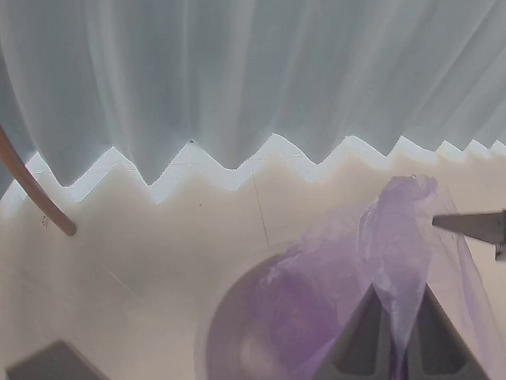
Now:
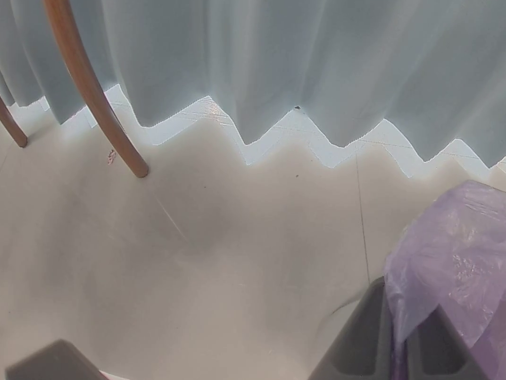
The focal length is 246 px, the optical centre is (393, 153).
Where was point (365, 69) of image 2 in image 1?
[229, 96]
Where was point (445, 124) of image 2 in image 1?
[325, 126]
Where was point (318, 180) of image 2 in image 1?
[219, 203]
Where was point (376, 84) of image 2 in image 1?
[243, 107]
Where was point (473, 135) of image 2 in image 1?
[364, 128]
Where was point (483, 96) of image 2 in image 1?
[347, 94]
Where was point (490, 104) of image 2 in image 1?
[369, 98]
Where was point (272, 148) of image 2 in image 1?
[174, 183]
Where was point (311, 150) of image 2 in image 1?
[210, 177]
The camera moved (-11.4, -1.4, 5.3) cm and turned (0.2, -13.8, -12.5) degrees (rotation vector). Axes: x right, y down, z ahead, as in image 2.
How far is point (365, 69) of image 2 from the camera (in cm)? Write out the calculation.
Same point in image 1: (229, 96)
Lens distortion: too large to triangulate
Estimated depth ≈ 36.6 cm
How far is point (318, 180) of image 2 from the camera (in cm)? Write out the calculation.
Same point in image 1: (219, 203)
Lens distortion: too large to triangulate
Estimated depth ≈ 45.4 cm
